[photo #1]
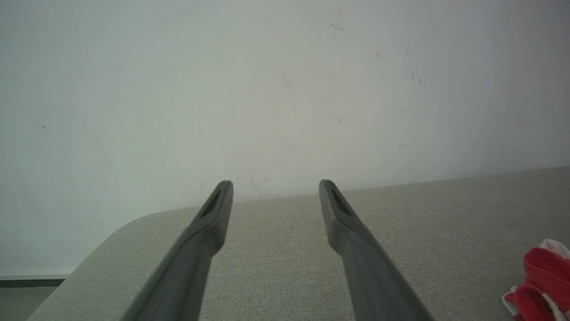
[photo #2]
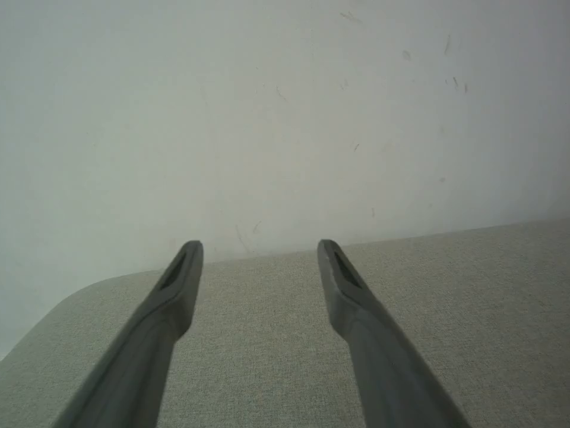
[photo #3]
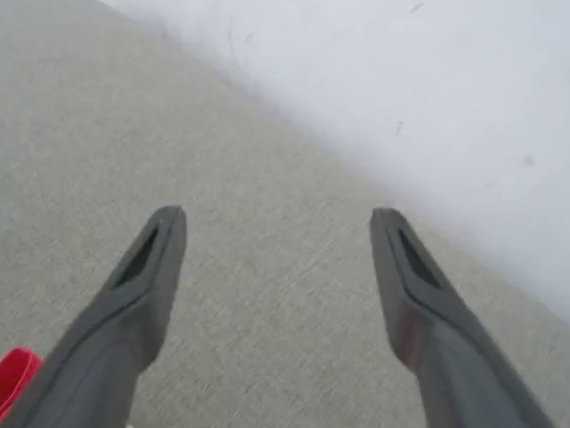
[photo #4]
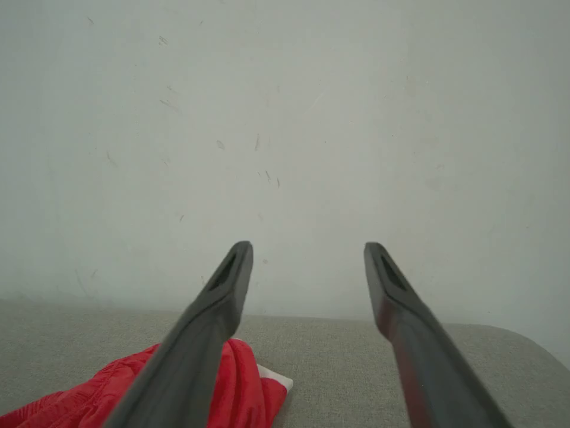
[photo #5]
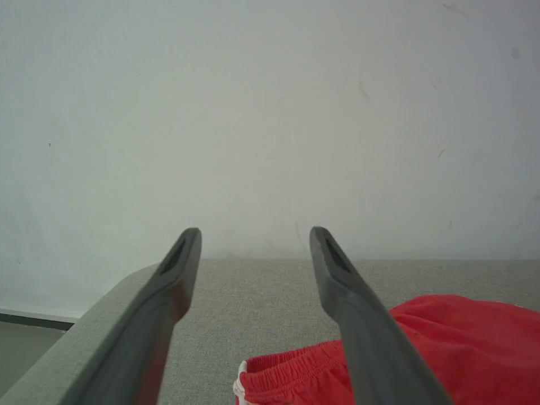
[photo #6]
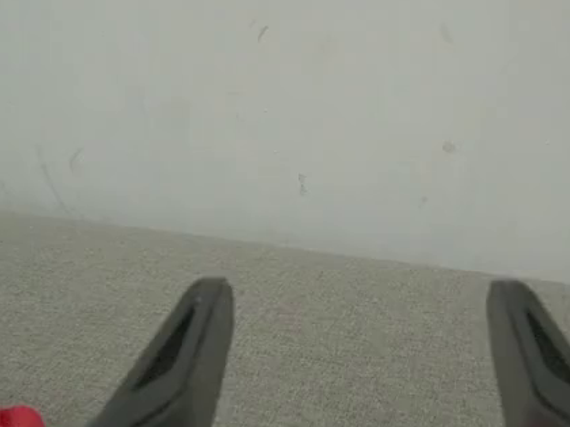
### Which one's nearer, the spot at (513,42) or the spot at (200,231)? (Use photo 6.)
The spot at (513,42).

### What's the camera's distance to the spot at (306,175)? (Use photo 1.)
Around 59.6 cm.

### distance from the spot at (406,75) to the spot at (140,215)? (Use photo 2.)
Around 54.6 cm.

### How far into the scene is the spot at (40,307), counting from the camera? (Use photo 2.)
Around 66.6 cm.

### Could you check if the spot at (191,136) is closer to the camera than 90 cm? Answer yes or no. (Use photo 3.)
Yes.

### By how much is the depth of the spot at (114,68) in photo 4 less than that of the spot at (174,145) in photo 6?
12.3 cm.

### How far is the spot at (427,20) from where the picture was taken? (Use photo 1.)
Around 44.8 cm.

